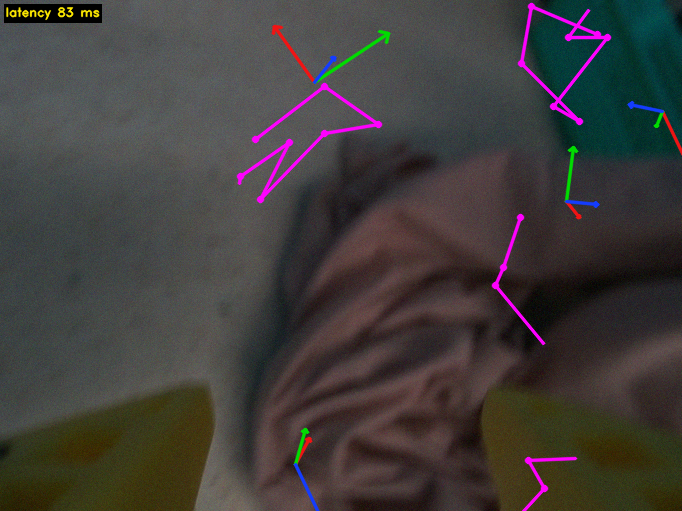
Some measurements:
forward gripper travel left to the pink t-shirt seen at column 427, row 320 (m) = 0.103
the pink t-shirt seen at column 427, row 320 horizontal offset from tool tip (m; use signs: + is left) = -0.040
